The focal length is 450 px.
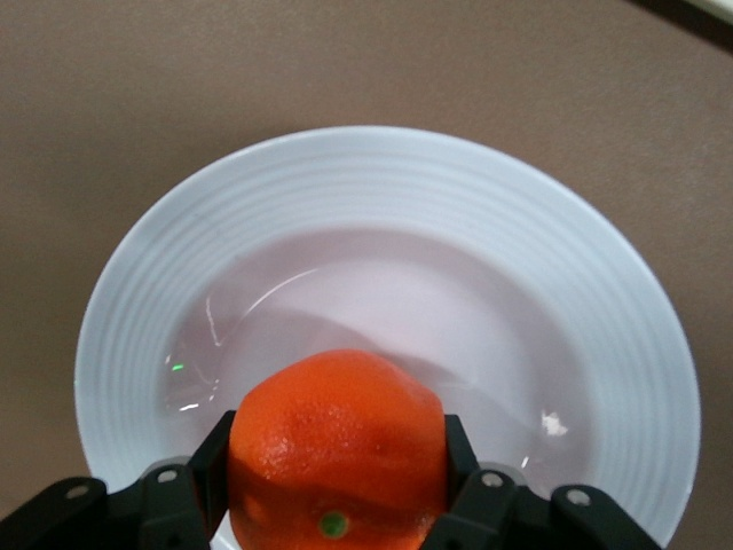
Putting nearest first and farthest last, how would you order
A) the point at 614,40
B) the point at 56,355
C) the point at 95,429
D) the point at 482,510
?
the point at 482,510, the point at 614,40, the point at 95,429, the point at 56,355

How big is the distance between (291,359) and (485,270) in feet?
0.276

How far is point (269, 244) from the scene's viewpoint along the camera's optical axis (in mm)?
157

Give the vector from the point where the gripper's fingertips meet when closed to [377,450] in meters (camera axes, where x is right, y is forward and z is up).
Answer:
(0.012, -0.043, 0.016)

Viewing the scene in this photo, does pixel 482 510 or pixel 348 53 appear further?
pixel 348 53

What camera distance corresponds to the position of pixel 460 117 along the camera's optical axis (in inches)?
6.14

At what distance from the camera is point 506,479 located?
4.38 inches

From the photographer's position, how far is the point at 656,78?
14.5 centimetres

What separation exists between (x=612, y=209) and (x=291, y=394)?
0.128 m

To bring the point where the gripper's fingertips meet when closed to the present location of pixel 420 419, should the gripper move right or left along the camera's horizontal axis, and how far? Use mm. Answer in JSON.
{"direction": "right", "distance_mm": 25}

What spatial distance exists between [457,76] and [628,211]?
7.7 centimetres

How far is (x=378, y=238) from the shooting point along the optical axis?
15.9 centimetres

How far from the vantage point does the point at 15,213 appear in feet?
0.605

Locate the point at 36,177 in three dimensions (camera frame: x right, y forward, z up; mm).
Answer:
(-136, 179, 42)

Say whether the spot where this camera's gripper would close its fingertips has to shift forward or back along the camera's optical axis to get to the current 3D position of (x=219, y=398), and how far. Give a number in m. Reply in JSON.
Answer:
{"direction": "forward", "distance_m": 0.021}

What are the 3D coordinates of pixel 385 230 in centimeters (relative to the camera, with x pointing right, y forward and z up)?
(0.5, 15.4, 1.7)

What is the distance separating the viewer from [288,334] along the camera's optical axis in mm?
177

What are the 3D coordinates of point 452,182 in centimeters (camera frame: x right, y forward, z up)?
(2.5, 13.6, 3.0)

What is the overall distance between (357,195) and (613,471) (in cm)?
13.2

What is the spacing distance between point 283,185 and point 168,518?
0.096 m

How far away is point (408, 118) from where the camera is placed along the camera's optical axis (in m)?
0.158

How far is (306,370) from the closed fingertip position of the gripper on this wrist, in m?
0.045

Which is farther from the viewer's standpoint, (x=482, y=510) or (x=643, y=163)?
(x=643, y=163)

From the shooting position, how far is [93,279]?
0.618 ft

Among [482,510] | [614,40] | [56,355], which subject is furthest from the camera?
[56,355]

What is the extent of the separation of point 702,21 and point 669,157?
0.041 m

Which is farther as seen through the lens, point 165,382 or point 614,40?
point 165,382
